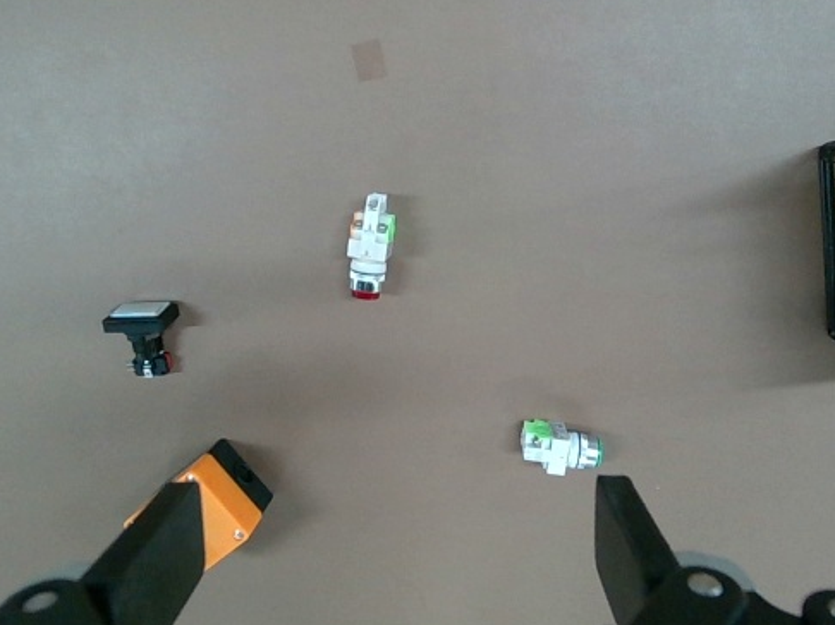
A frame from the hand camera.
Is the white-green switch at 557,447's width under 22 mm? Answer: Nope.
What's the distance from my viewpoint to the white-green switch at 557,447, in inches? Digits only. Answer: 20.5
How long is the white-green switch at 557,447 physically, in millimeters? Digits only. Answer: 68
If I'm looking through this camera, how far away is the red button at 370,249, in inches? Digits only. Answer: 20.1
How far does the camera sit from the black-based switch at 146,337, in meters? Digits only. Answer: 0.536
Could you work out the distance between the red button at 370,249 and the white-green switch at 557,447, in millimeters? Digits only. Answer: 213
